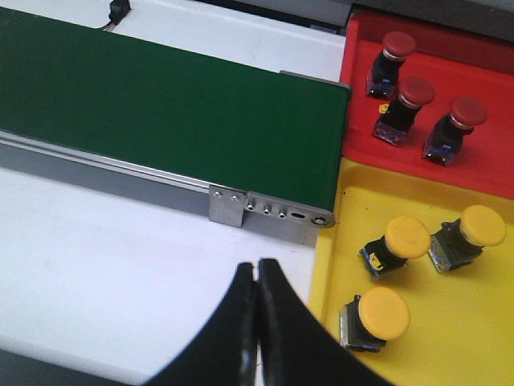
Input: Reading the photo right to left like a line of Arabic text, do you come to the yellow tray at (458, 342) before or after the photo's centre?
Output: Before
Input: If a radar at the camera scanned the scene, which of the red button at (398, 43) or the yellow button at (384, 315) would give the shorter echo delay?
Output: The yellow button
Input: Turning the camera which way, left or right, would succeed in moving the yellow tray at (458, 342) toward the centre of the frame?
Output: Right
Input: In photo terms, if a rope tied to the red tray at (463, 63) is pulled rightwards, does the red tray at (463, 63) move toward the centre or away from the centre?
Output: Away from the centre
